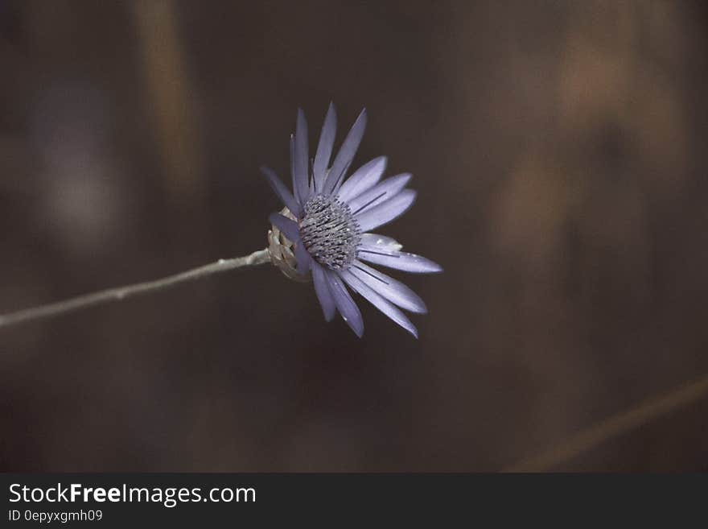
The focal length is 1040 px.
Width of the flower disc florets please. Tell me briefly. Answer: A grasp on the flower disc florets requires a jaw opening of about 1.2 centimeters.
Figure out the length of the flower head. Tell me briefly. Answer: Judging from the image, the flower head is about 3.9 centimeters long.
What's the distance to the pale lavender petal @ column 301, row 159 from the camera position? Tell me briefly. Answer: The range from the camera to the pale lavender petal @ column 301, row 159 is 14.7 centimeters.
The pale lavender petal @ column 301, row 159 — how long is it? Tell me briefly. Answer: Physically, the pale lavender petal @ column 301, row 159 is about 1.3 centimeters in length.
